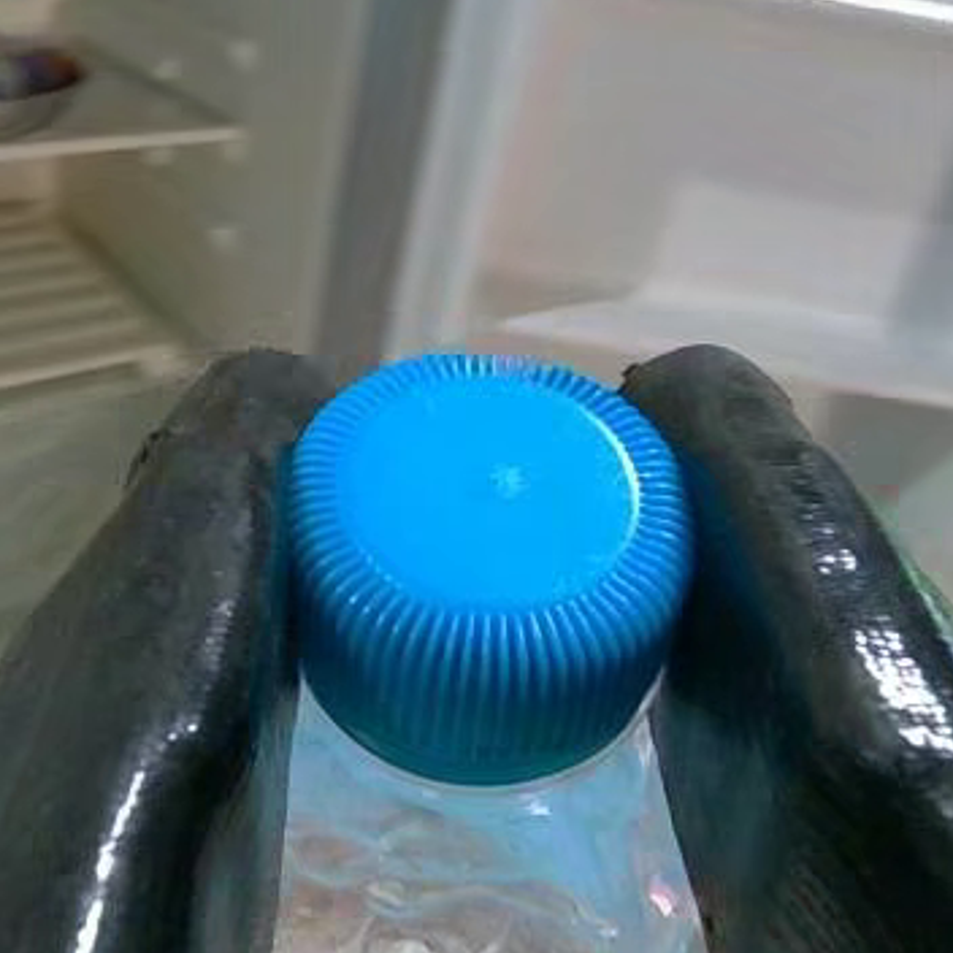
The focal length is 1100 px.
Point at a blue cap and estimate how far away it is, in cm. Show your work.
Location: (491, 518)
Endpoints: (490, 358), (490, 783)
Apparent span = 783 − 358 = 425 px
True span ≈ 3.1 cm
Depth = focal length × true span / apparent span = 1100 × 3.1 / 425 = 8.0 cm
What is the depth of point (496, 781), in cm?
7.6
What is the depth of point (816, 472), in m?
0.073
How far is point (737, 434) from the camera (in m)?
0.076
